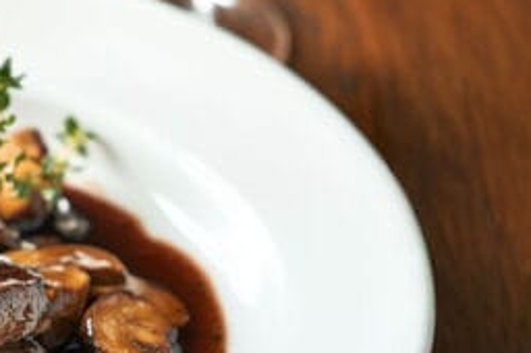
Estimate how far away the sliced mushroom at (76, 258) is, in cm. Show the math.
Edges: (11, 250), (126, 282)
True size ≈ 2.6 cm
Apparent size = √((126 - 11)² + (282 - 250)²) = 119 px
Focal length ≈ 2560 px
Depth = focal length · true size / apparent size = 2560 · 2.6 / 119 = 55.9 cm
